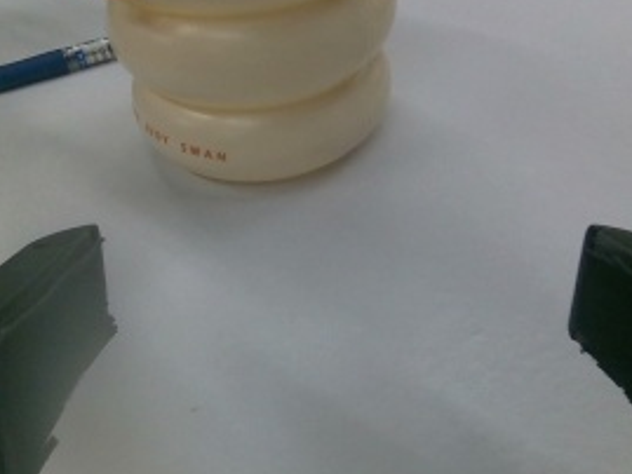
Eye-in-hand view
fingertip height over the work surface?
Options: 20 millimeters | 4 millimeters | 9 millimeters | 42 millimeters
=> 42 millimeters
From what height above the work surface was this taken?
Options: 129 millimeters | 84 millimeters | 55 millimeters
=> 129 millimeters
